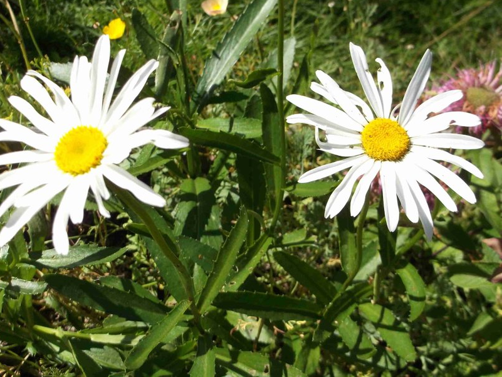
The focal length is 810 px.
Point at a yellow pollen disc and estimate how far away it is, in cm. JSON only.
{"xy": [80, 150], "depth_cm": 32.1}
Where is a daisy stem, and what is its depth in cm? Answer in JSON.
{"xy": [163, 248], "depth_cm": 32.6}
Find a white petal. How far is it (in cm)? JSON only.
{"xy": [11, 180], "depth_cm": 31.8}
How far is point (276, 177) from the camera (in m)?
0.43
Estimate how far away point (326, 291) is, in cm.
42.2
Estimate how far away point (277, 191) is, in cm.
43.3
